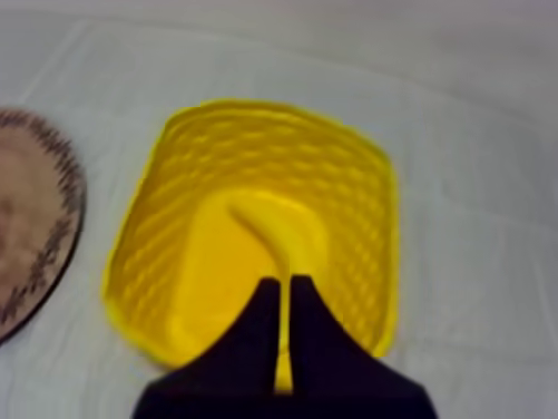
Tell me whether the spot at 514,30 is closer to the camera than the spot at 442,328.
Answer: No.
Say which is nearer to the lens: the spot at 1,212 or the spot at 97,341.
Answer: The nearer one is the spot at 97,341.
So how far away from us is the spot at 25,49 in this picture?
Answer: Close to 501 mm.
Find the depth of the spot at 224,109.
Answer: Somewhere near 333 mm.
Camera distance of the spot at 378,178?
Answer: 337 mm from the camera.
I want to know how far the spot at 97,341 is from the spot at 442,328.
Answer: Roughly 294 mm.
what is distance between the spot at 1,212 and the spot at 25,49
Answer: Looks like 280 mm.
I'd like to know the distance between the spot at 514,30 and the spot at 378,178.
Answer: Somewhere around 332 mm.
